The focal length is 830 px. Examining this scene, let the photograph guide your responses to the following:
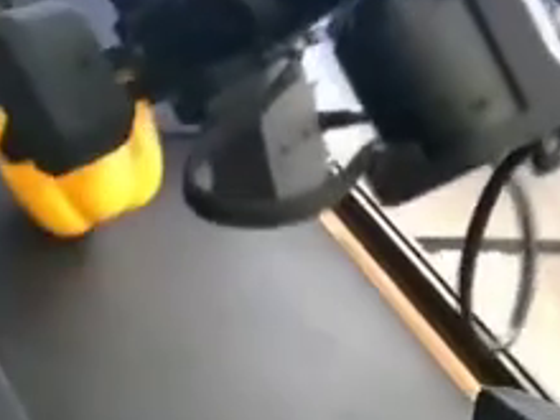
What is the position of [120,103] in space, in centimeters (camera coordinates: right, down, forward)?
(-6.0, -4.0, 30.9)

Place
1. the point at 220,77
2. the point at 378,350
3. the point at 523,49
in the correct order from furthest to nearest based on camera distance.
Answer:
the point at 378,350 → the point at 220,77 → the point at 523,49

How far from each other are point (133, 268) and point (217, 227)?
0.079m

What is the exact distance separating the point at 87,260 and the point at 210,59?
13.7cm

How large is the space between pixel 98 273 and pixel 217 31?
14.8cm

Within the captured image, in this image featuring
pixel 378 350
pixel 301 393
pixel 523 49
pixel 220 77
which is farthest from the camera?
pixel 378 350

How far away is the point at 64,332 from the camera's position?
360 millimetres

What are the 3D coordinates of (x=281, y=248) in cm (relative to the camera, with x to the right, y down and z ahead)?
(-0.1, 2.3, 49.9)

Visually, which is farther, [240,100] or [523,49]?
[240,100]

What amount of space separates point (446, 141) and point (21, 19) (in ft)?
0.489

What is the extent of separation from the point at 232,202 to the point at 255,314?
0.112 metres

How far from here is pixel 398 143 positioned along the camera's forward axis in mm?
300

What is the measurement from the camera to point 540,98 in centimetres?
28.1

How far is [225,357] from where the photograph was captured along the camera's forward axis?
1.301 feet

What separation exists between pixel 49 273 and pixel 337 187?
143 mm

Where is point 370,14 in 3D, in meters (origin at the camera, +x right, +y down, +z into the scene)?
(0.028, -0.063, 0.288)

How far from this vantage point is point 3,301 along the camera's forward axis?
357 millimetres

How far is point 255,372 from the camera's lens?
39.8cm

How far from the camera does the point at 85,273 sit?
0.399 m

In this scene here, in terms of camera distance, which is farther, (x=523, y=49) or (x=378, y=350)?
(x=378, y=350)

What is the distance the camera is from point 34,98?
0.282 m

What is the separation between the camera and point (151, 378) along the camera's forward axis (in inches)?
14.25

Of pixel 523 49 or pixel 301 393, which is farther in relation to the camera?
pixel 301 393
